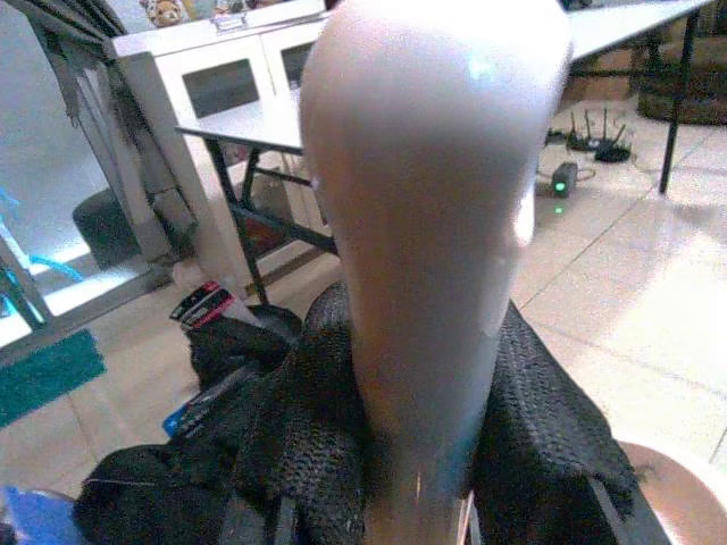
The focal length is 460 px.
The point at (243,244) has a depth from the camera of 1281 mm.
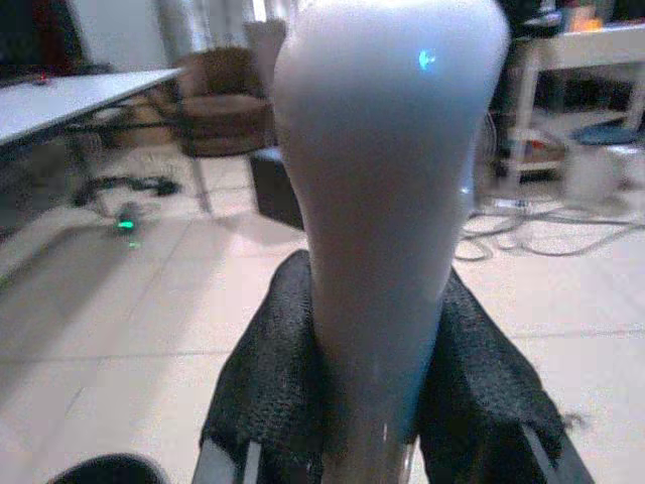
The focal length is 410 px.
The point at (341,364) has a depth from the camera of 61 mm.
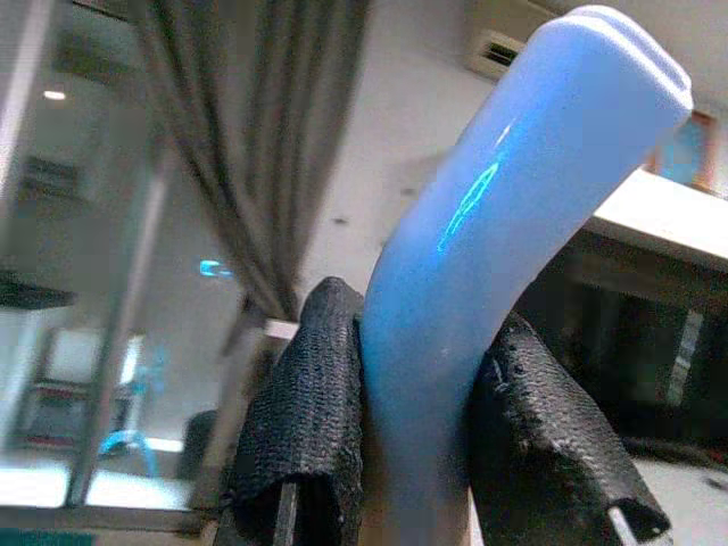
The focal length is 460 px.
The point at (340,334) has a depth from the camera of 72 mm.
